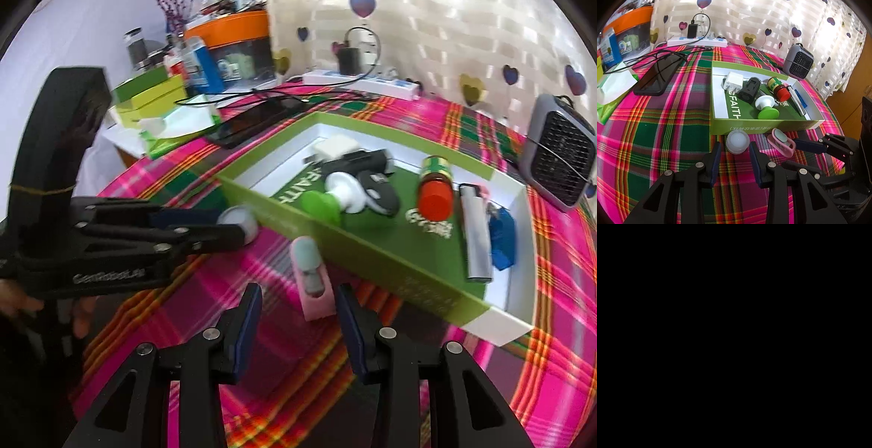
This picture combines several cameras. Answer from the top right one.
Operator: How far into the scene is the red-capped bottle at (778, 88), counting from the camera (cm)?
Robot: 20.4
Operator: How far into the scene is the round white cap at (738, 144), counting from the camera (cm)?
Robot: 11.7
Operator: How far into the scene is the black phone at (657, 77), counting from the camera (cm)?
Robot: 16.1
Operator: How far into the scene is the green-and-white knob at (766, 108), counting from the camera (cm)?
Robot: 14.2
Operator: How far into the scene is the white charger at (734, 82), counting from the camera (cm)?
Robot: 17.9
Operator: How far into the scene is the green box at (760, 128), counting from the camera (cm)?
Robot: 13.8
